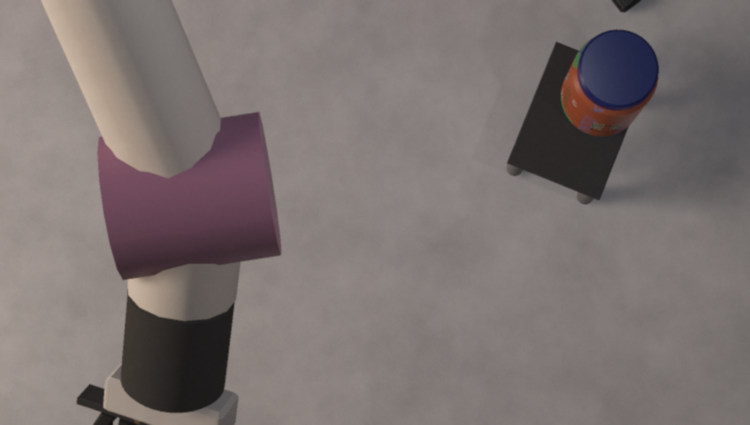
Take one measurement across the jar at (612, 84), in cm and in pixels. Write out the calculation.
Actual size ≈ 6.6 cm
Endpoints: (572, 64), (648, 102)
Size in pixels = √((648 − 572)² + (102 − 64)²) = 85 px
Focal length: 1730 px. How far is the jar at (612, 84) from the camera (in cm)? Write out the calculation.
Depth = focal length × actual size ÷ size in pixels = 1730 × 6.6 ÷ 85 = 134.3 cm
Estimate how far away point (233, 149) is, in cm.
103.7
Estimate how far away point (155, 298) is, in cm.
107.5
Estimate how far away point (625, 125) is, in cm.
138.6
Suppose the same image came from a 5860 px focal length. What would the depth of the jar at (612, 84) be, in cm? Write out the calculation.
Depth = focal length × actual size ÷ size in pixels = 5860 × 6.6 ÷ 85 = 455.0 cm
